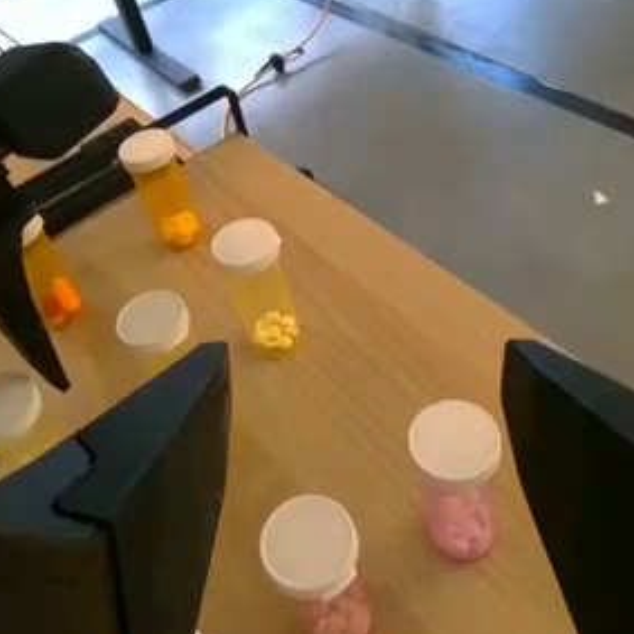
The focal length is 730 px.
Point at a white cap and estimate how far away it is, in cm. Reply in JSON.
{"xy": [308, 534], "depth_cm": 19.6}
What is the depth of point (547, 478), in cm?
9.0
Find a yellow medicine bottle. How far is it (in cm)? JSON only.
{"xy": [148, 151], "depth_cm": 34.6}
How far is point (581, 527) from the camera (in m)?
0.083
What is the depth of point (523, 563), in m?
0.238
